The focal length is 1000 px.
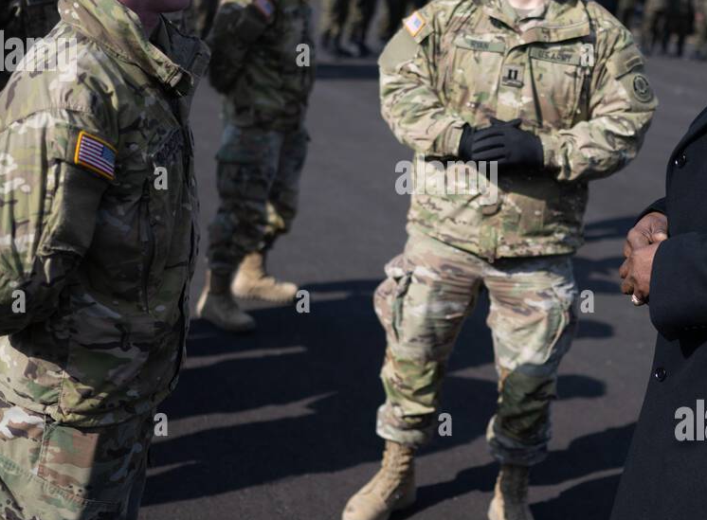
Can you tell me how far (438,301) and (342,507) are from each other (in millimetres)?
1041

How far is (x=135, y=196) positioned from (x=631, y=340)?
14.4 feet

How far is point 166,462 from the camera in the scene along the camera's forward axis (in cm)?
456

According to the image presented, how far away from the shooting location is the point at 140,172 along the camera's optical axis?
257 centimetres

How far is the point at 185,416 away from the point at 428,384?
58.0 inches

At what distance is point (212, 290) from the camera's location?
6051 mm

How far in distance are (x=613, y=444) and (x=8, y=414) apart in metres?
3.22

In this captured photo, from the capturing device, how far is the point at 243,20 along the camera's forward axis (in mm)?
5764

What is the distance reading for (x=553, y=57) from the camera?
12.5 ft

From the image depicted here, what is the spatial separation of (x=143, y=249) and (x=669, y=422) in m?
1.37

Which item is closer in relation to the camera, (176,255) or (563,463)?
(176,255)

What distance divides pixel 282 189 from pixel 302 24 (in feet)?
3.52

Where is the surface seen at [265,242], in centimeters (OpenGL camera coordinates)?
(-56, 12, -652)

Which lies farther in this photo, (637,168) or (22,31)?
(637,168)

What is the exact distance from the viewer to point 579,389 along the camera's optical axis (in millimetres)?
5554

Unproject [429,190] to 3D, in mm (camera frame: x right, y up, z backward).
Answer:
(303, 274, -3960)

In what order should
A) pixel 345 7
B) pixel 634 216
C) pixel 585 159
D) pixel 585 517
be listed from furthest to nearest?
1. pixel 345 7
2. pixel 634 216
3. pixel 585 517
4. pixel 585 159

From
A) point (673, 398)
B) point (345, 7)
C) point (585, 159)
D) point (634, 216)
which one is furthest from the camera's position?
point (345, 7)

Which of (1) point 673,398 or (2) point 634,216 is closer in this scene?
(1) point 673,398

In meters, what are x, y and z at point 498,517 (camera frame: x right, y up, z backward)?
(0.61, -1.07, -4.17)

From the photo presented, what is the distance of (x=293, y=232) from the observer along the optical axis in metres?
7.89

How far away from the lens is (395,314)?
402 centimetres

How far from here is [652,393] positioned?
7.82ft
